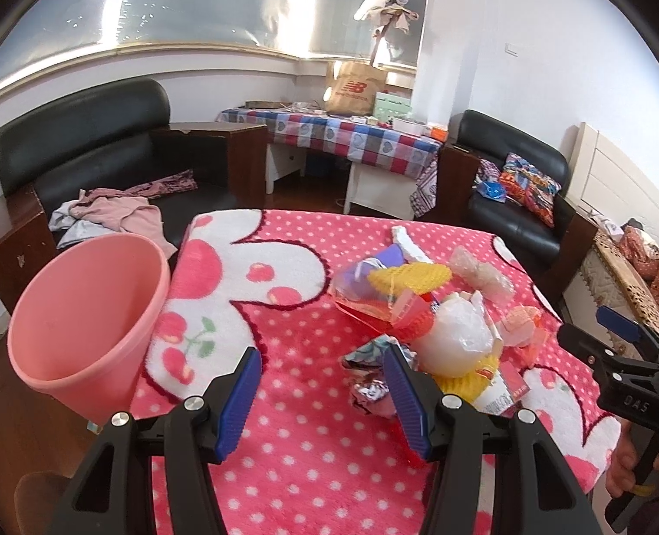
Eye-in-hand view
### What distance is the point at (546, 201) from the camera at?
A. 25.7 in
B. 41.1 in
B.

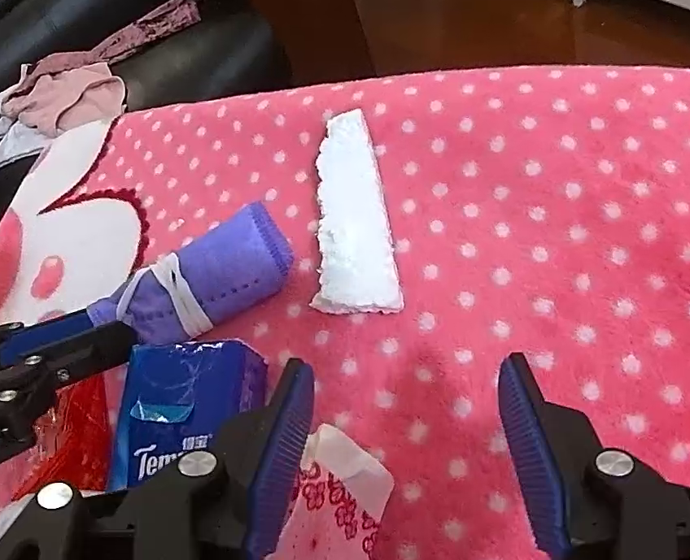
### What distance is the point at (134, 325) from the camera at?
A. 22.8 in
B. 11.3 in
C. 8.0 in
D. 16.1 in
C.

